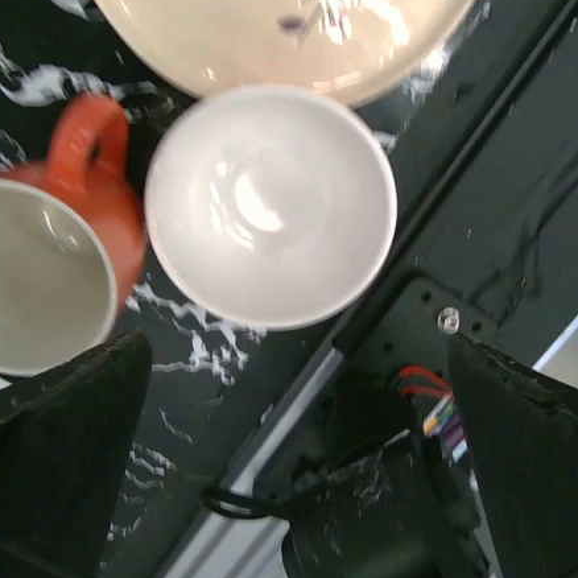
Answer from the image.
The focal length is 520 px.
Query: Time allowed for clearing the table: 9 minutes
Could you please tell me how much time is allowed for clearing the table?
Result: The time allowed for clearing the table is 9 minutes.
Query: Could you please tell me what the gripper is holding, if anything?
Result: The gripper isn't holding anything.
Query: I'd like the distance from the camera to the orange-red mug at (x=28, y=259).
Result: 24.6 centimetres from the camera.
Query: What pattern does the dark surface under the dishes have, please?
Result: White marble-like veins
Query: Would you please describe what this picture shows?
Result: A wrist or gripper camera looks down at a white bowl, an orange-red mug lying on its side and part of a cream-coloured dish on a dark surface, with some wires and dark equipment nearby.
